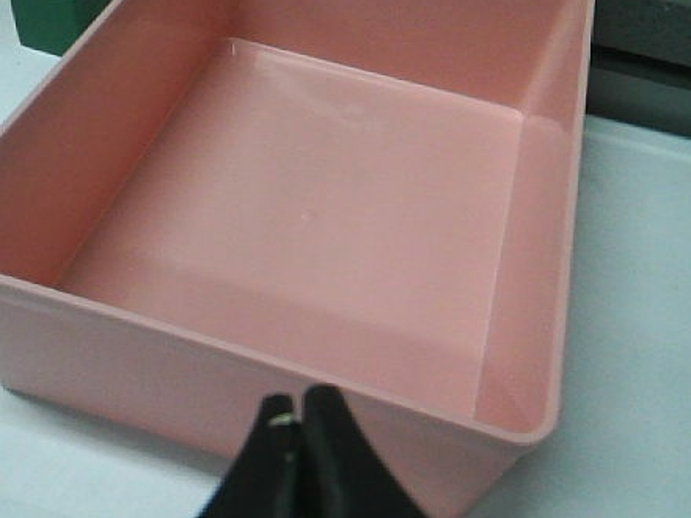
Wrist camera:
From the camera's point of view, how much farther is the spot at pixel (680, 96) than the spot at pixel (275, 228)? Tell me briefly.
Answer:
By about 9.1 centimetres.
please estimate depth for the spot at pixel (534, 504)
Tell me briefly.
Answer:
It's about 35.2 centimetres away.
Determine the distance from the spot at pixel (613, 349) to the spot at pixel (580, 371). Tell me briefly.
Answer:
They're about 2.6 centimetres apart.
